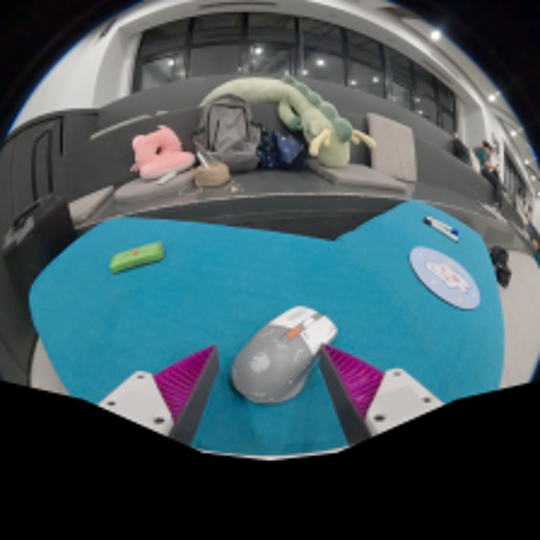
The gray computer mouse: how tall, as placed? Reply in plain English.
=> Its top is 6.0 cm up.
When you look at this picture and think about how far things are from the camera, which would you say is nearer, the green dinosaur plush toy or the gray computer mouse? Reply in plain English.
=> The gray computer mouse is nearer the lens.
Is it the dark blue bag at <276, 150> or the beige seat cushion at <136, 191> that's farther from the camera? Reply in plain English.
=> The dark blue bag is farther.
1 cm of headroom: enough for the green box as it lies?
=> no
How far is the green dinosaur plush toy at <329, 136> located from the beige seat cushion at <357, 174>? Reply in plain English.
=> It's about 24.7 cm.
